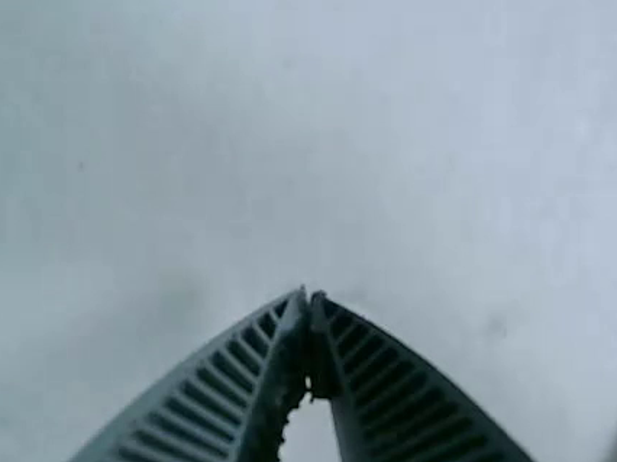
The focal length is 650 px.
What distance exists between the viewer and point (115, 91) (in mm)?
143

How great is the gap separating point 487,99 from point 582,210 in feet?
0.116

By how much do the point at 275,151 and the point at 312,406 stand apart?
58mm

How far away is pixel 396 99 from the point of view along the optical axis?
0.489ft

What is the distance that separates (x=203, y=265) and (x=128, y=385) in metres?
0.030

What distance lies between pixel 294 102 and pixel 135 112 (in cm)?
3.5

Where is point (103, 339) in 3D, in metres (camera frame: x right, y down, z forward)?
(-0.044, 0.023, 0.144)

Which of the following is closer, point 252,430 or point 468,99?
point 252,430

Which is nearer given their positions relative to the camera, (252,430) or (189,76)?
(252,430)

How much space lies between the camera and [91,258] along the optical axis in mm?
144

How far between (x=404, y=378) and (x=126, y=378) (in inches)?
2.76

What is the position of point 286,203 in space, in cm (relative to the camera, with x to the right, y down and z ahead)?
(-0.5, -0.6, 14.7)

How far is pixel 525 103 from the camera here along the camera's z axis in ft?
0.499

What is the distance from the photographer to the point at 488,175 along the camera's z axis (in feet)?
0.497

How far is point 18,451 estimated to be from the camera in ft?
0.470

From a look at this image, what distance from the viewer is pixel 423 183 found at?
150 millimetres

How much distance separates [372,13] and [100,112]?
65 millimetres

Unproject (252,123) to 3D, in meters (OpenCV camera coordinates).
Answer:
(-0.012, -0.024, 0.146)

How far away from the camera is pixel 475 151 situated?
0.151 meters

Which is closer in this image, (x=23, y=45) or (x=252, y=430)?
(x=252, y=430)

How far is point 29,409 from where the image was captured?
143 mm
